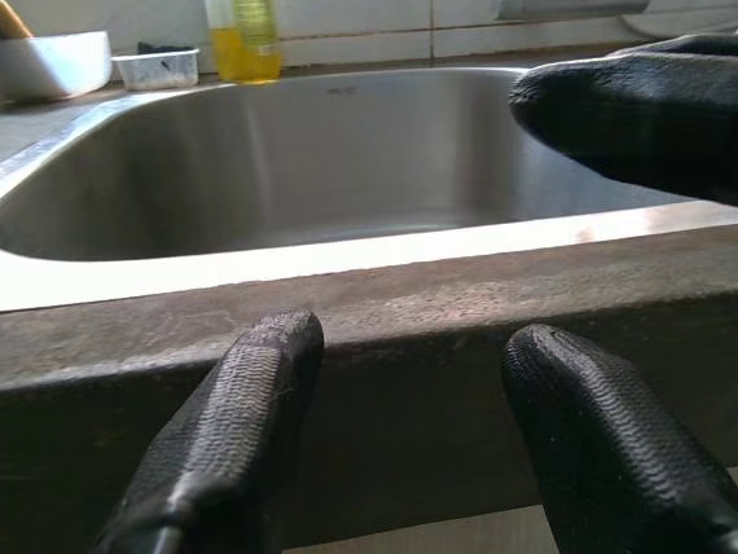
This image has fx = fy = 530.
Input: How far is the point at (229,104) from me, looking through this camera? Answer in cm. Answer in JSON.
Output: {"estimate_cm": 54.0}
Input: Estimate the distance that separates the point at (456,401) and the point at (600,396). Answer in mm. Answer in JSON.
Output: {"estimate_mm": 67}
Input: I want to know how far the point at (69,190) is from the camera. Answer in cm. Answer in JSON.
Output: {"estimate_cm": 32.7}
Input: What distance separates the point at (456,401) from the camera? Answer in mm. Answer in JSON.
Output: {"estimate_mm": 135}
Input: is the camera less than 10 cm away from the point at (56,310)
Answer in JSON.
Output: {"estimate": false}
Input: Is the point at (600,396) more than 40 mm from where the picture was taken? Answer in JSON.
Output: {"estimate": true}
